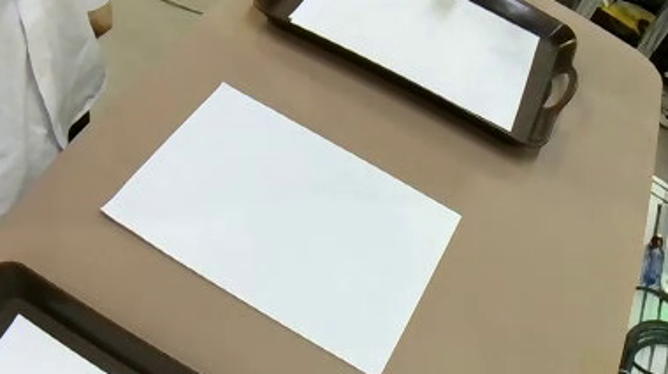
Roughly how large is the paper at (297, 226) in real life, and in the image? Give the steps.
Physical span ≈ 29.3 cm
Edges: (160, 148), (419, 297)
Span in the image = √((419 − 160)² + (297 − 148)²) = 299 px
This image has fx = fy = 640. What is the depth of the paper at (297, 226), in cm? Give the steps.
Distance = focal length × physical span / span in the image = 640 × 29.3 / 299 = 62.7 cm
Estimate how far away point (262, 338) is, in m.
0.543
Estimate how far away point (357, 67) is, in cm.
73.1
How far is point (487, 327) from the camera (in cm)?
60.0
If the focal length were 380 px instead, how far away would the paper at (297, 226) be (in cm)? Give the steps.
Distance = focal length × physical span / span in the image = 380 × 29.3 / 299 = 37.2 cm
